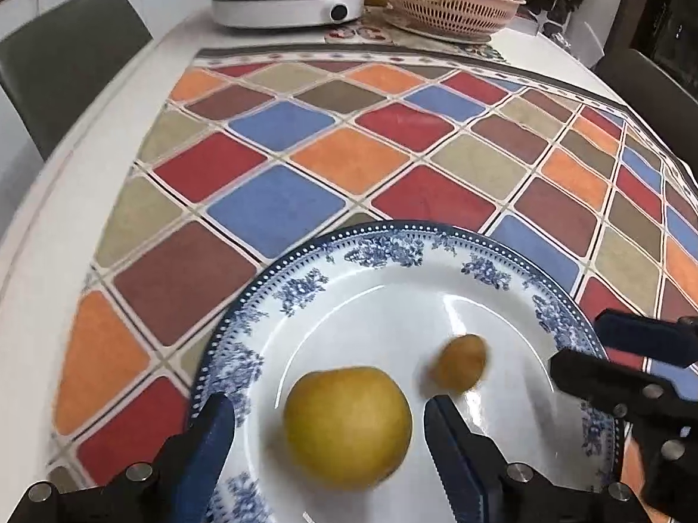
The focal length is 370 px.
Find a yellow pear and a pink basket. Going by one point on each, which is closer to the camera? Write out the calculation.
Yellow pear: at (348, 420), depth ~ 11.6 cm
Pink basket: at (444, 6), depth ~ 36.6 cm
Compare the depths: 11.6 < 36.6
Answer: yellow pear
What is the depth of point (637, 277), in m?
0.214
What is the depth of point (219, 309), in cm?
18.9
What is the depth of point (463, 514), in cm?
7.5
